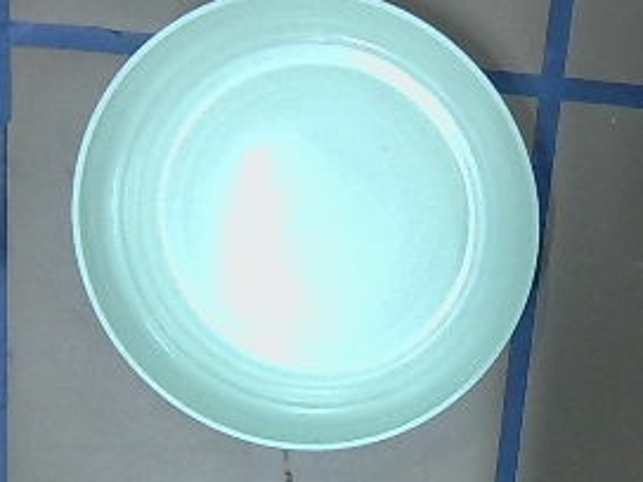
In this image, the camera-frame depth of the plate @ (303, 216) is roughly 0.49 meters.
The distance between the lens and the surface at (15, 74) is 0.50 meters.
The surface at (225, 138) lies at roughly 0.49 meters from the camera.
